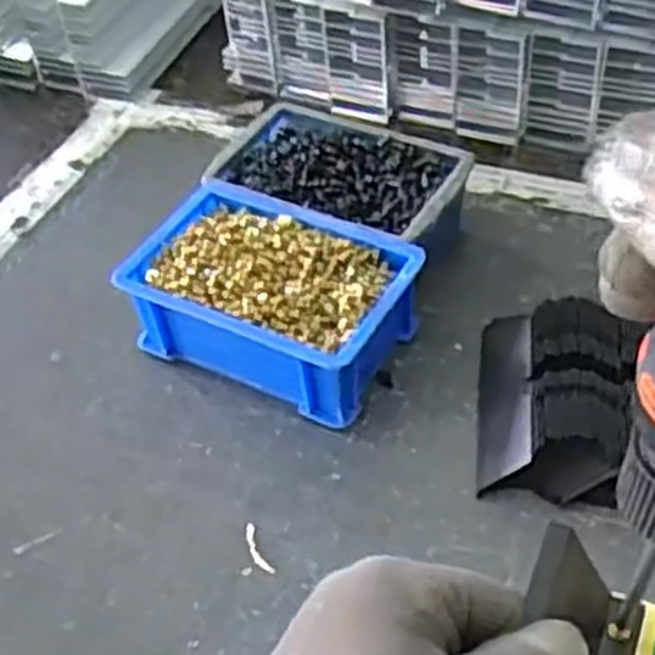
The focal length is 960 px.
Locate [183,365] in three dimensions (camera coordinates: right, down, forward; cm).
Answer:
(-8.5, 2.3, 56.2)

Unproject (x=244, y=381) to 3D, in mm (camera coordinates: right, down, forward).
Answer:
(-47, 31, 540)

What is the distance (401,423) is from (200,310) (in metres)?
0.124

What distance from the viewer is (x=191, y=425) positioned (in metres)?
0.524

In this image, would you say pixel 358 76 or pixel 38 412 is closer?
pixel 38 412

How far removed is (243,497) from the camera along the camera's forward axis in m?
0.486

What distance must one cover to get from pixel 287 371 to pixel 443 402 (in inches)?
3.54

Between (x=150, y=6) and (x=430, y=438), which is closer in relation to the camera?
(x=430, y=438)

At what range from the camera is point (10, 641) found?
0.437 m

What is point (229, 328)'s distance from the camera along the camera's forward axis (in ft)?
1.651

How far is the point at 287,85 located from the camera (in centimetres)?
77.3

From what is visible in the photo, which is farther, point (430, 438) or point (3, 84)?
point (3, 84)

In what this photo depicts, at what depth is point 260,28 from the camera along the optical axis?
2.460 ft

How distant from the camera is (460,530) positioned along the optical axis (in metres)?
0.468

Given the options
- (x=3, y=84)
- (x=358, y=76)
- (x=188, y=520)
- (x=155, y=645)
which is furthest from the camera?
(x=3, y=84)

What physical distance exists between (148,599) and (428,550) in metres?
0.135

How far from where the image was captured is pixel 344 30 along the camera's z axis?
0.701 meters

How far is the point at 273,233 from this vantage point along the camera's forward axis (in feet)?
1.810

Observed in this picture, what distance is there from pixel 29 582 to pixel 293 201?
26.4cm

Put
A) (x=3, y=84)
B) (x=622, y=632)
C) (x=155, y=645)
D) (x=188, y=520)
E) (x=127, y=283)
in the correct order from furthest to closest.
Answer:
(x=3, y=84) → (x=127, y=283) → (x=188, y=520) → (x=155, y=645) → (x=622, y=632)

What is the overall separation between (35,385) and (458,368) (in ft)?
0.798

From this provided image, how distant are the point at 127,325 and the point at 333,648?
0.344m

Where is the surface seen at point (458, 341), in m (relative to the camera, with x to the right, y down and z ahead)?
(0.077, 0.008, 0.562)
